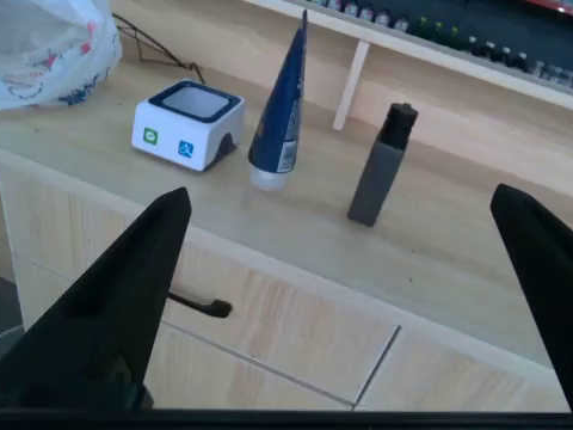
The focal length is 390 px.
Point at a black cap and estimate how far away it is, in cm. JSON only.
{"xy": [402, 114], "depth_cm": 41.4}
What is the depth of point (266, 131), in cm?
42.5
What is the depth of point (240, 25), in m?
0.747
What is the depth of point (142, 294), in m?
0.086
